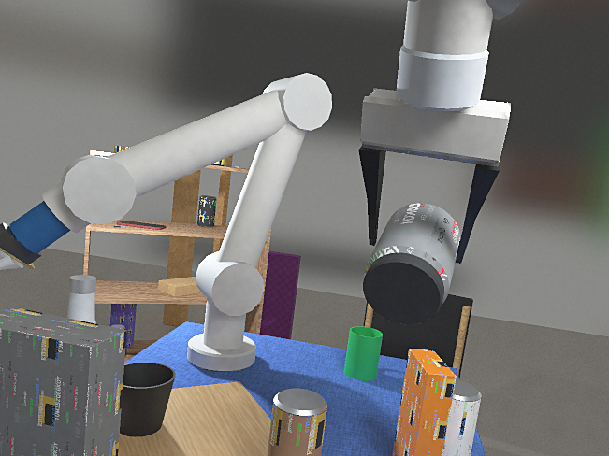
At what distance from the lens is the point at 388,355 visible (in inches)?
79.84

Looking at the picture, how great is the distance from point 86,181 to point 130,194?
6.6 centimetres

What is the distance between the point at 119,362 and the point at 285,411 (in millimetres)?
195

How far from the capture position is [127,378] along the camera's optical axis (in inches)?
28.75

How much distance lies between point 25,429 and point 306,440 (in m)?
0.30

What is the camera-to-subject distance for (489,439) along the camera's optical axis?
2.50 m

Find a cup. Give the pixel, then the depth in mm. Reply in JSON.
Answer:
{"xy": [145, 400], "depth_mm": 669}

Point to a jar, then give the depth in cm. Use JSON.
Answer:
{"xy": [413, 264], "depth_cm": 43.5}

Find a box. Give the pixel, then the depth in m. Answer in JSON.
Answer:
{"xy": [422, 426], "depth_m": 0.585}

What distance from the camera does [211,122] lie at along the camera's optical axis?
2.858 feet

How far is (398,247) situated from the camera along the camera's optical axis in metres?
0.45

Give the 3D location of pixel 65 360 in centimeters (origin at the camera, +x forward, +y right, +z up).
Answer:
(49.3, -24.0, -13.3)

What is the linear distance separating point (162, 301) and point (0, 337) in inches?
49.19

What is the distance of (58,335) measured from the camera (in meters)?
0.51

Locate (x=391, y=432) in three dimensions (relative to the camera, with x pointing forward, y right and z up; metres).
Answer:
(0.774, 0.141, -0.330)

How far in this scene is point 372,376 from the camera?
97.0 centimetres

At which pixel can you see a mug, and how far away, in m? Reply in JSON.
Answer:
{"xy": [363, 353], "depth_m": 0.957}

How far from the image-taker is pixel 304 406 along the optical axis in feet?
1.87
